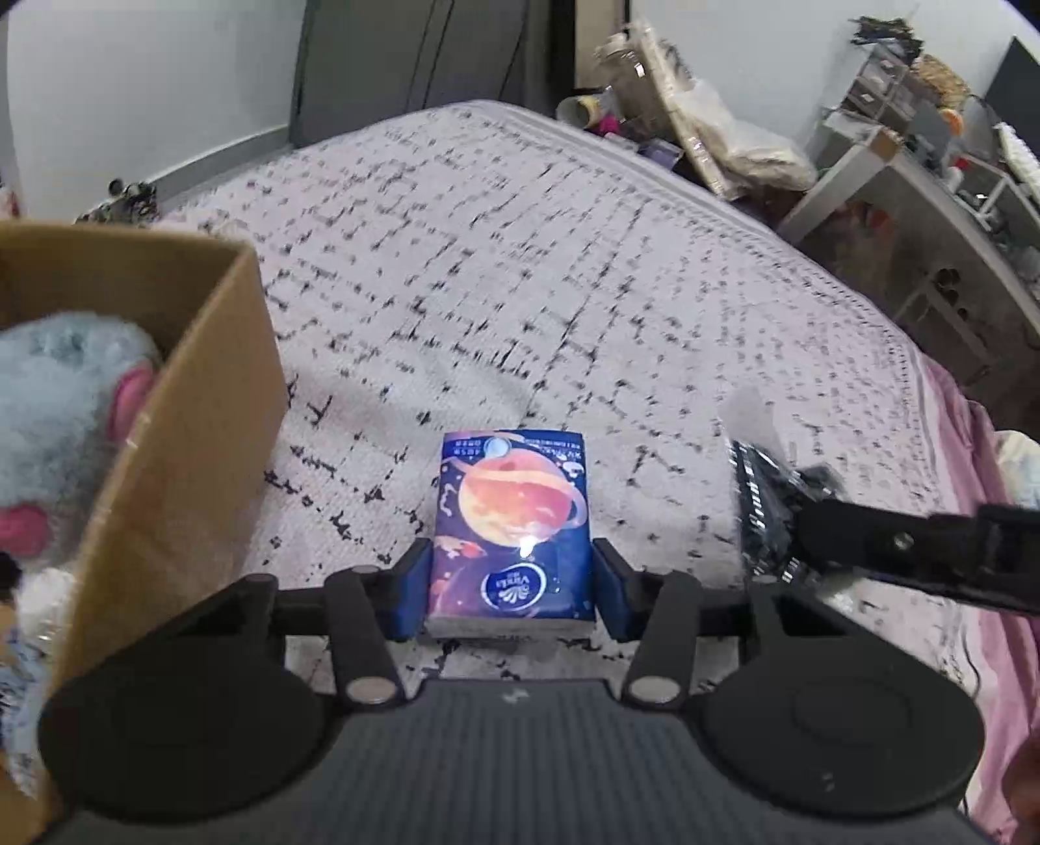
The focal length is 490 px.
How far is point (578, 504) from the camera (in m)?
0.154
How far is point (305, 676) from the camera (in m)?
0.144
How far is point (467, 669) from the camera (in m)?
0.160
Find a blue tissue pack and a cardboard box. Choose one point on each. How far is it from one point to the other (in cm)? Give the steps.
Blue tissue pack: at (511, 570), depth ≈ 14.0 cm
Cardboard box: at (175, 509), depth ≈ 9.7 cm
Offset in the image plane ≈ 8.6 cm
Depth offset = 14.0 - 9.7 = 4.3 cm
Distance = √(offset in the image plane² + depth offset²) = √(8.6² + 4.3²) = 9.6 cm
